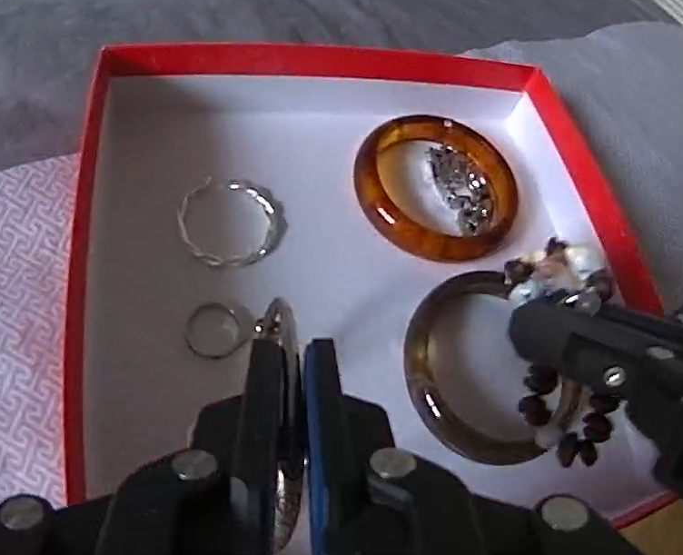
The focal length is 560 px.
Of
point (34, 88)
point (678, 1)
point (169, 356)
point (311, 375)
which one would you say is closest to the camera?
point (311, 375)

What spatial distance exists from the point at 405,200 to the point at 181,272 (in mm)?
98

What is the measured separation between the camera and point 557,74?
304mm

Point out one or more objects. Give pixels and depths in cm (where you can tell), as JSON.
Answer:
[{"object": "red-rimmed box", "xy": [545, 167], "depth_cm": 25.2}, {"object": "silver ring", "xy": [231, 222]}, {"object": "dark bangle", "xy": [429, 398]}, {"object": "amber bangle", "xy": [435, 191]}]

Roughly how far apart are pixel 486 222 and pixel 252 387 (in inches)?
6.16

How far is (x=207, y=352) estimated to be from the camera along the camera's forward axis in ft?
0.589

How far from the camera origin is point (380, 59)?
228 mm

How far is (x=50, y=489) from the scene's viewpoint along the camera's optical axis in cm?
14.7

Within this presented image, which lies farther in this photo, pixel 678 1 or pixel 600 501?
pixel 678 1

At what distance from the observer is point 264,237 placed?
0.210 metres

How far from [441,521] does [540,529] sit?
0.046 feet

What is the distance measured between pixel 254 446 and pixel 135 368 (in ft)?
0.333

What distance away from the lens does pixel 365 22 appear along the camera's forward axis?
0.291m

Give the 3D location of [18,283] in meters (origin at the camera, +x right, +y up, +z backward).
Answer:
(-0.115, -0.005, -0.176)

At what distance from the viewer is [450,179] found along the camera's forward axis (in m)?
0.238

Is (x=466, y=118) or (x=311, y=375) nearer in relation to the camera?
(x=311, y=375)

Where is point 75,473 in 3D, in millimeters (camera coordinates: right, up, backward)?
(-66, -52, -124)

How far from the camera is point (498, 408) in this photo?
195 mm
